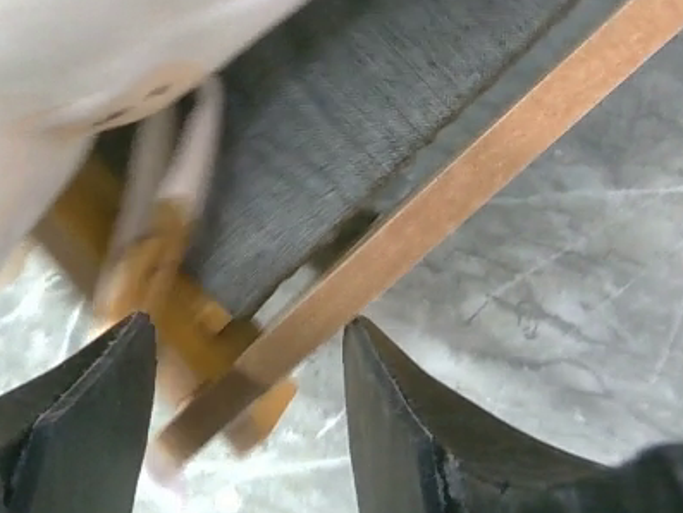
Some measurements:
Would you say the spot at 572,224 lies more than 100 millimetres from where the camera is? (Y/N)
Y
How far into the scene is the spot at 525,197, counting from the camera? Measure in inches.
Approx. 9.1 inches
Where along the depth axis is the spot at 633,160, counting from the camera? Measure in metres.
Approx. 0.223 metres
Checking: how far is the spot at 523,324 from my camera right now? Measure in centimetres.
Approx. 23.8 centimetres
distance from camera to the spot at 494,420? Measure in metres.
Approx. 0.092 metres
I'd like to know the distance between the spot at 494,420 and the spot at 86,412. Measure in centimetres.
Approx. 5.6 centimetres
